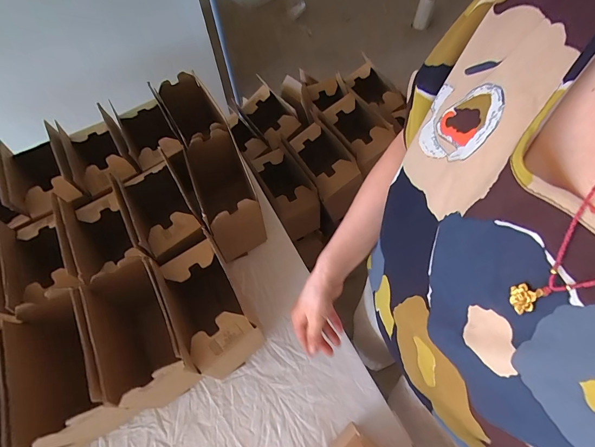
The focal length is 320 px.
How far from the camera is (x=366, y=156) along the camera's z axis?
84.8 cm

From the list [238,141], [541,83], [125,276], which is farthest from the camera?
[238,141]

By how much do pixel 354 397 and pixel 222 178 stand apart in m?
0.538

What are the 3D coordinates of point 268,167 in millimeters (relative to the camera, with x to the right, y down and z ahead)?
(-83, -160, 918)

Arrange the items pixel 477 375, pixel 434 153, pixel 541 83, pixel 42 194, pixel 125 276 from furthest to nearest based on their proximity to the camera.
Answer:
pixel 42 194, pixel 125 276, pixel 434 153, pixel 477 375, pixel 541 83

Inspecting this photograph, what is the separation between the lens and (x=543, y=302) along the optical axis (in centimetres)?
18.5

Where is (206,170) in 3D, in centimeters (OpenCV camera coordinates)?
(-20.6, -12.0, 72.0)

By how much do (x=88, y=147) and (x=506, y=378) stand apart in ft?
2.847

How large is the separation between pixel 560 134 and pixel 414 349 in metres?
0.249

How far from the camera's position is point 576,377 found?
169 millimetres

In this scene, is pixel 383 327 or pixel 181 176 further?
pixel 181 176

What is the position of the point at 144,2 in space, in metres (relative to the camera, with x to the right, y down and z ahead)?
(-0.211, -0.304, 0.439)

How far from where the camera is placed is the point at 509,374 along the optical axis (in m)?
0.213

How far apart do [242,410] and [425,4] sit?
7.661 feet

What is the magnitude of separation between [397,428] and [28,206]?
2.609 ft

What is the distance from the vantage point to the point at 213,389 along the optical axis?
0.590m

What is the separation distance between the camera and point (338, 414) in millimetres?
555

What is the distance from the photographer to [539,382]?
19.1 centimetres

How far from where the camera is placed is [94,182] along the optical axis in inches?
25.90

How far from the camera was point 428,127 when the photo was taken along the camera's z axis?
11.34 inches

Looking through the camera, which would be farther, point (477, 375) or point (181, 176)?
point (181, 176)

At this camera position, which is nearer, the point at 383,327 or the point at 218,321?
the point at 383,327

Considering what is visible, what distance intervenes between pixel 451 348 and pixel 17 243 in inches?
28.52
